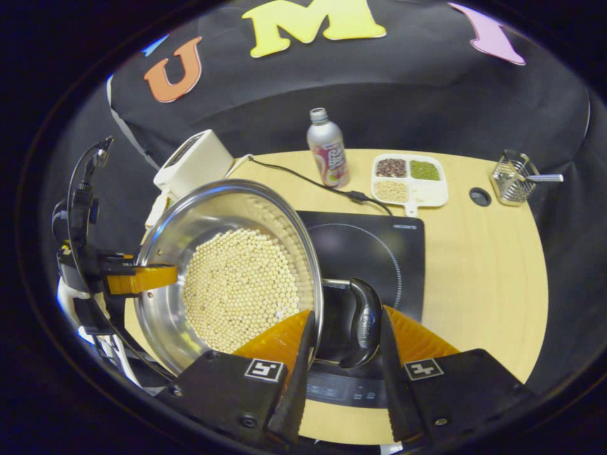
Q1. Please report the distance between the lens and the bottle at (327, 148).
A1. Somewhere near 34 centimeters.

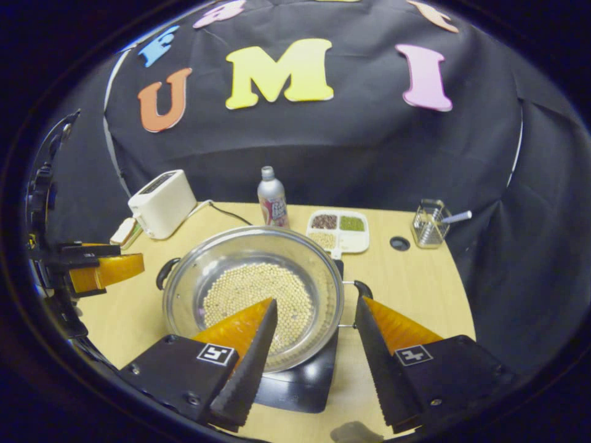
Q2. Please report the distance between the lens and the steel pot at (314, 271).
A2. Somewhere near 31 centimeters.

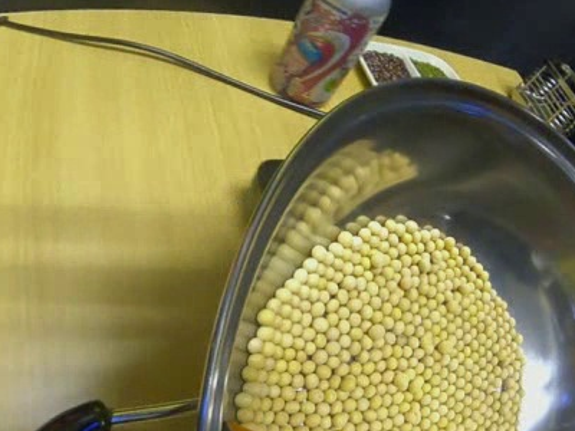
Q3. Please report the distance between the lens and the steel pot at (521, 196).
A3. Somewhere near 23 centimeters.

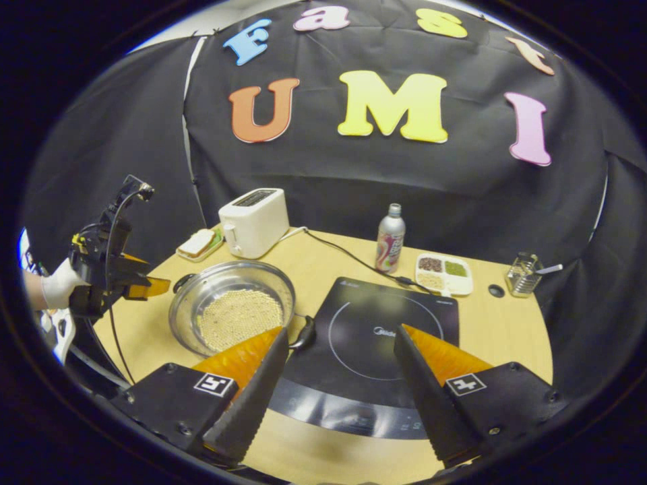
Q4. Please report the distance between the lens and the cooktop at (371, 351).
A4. Somewhere near 30 centimeters.

